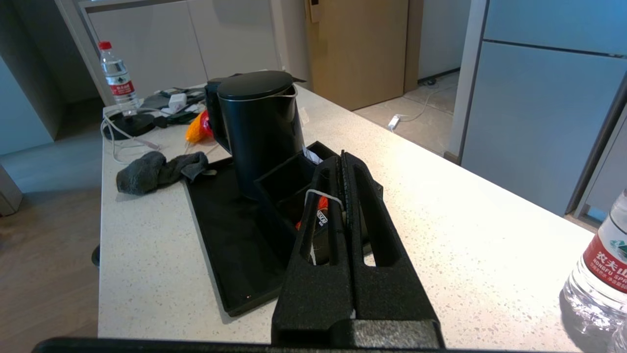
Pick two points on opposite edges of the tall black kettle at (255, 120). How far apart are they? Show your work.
True span ≈ 16.5 cm
Edges: (248, 73), (263, 174)
Apparent span = √((263 − 248)² + (174 − 73)²) = 102 px
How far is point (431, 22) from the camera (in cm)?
273.5
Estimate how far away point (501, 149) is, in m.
1.479
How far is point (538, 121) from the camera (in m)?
1.291
